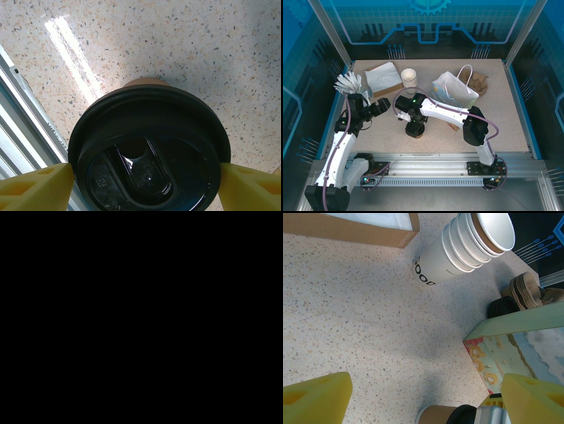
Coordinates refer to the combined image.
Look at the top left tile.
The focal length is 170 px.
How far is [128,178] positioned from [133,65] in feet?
0.357

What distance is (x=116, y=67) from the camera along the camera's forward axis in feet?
0.546

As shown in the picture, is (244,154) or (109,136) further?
(244,154)

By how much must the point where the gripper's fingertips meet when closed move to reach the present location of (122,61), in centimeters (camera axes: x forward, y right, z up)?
(7.1, -1.9, 7.8)

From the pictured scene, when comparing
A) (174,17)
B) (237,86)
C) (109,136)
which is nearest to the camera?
(109,136)

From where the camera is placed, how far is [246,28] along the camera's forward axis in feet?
0.492

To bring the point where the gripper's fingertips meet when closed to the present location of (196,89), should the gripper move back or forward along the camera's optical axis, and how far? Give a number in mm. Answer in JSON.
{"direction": "forward", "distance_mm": 79}

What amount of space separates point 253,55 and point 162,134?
0.464ft

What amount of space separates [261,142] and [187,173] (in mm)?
156

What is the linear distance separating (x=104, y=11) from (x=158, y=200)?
151 mm

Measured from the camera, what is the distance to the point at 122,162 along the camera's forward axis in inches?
3.28

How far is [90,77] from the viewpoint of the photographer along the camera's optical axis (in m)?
0.171

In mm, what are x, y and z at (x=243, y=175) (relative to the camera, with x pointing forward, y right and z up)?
(72, 43, -29)

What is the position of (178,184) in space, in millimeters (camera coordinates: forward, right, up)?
(86, 19, -39)

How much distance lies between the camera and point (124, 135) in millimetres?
69

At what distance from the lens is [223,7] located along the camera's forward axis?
145 millimetres

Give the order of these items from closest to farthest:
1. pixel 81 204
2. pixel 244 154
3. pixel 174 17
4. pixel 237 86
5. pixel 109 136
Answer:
pixel 109 136
pixel 174 17
pixel 237 86
pixel 244 154
pixel 81 204

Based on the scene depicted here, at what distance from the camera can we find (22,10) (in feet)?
0.495

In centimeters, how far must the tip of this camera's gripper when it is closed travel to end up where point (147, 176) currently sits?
0.7

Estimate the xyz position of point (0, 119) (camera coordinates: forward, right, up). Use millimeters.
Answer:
(191, -158, -14)

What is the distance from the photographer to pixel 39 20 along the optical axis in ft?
0.503

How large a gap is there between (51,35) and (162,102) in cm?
13.6

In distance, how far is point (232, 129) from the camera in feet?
0.612

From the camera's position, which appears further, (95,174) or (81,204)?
(81,204)

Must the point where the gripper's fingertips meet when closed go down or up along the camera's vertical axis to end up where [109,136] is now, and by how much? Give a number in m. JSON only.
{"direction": "up", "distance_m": 0.023}

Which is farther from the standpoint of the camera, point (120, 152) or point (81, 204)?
point (81, 204)

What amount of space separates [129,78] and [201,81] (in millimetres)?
71
